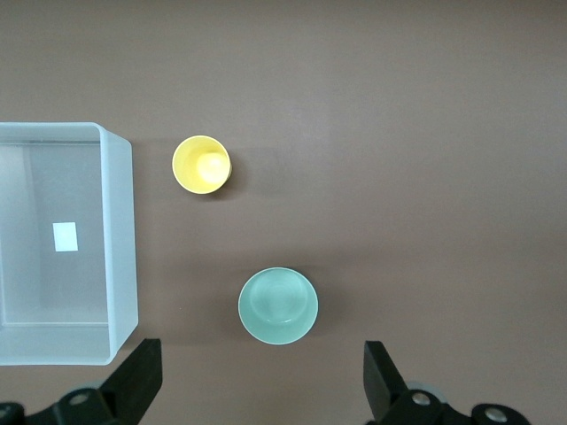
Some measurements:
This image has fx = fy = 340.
Compute the x-y correction (tool frame, no approach) needed to point the gripper at the cup @ (201,166). left 121 millimeters / up 107 millimeters
What distance along the pointing axis separates the jaws from the cup @ (201,166)? about 376 millimeters
